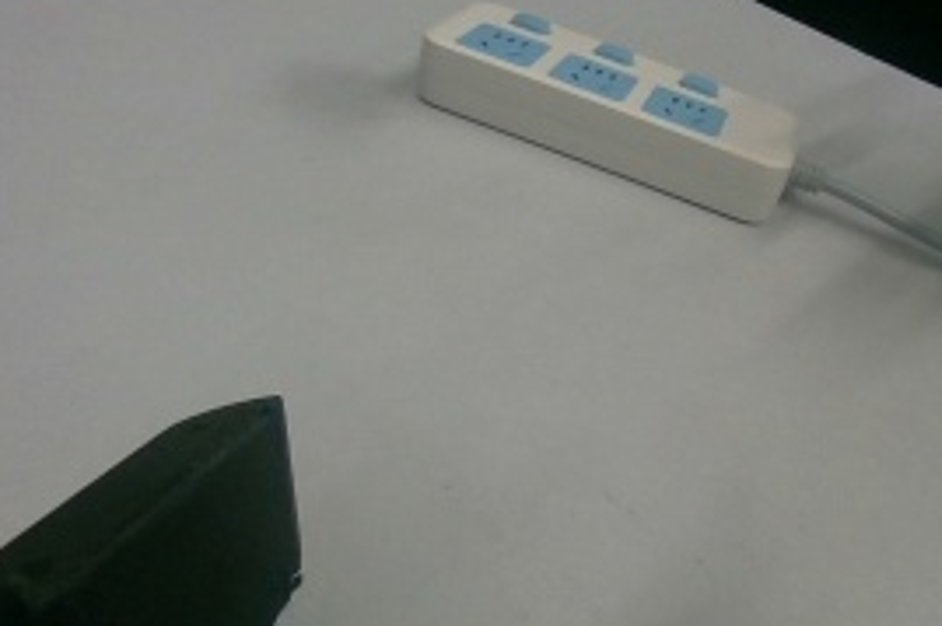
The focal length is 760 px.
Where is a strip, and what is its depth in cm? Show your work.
Position in the image: (607, 103)
Endpoints: (424, 36), (790, 175)
Size in the image = √((790 - 424)² + (175 - 36)²) = 392 px
Actual size ≈ 16.3 cm
Depth = focal length × actual size / size in the image = 760 × 16.3 / 392 = 31.6 cm
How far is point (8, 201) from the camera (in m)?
0.23
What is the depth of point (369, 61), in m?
0.35
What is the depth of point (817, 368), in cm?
26.6
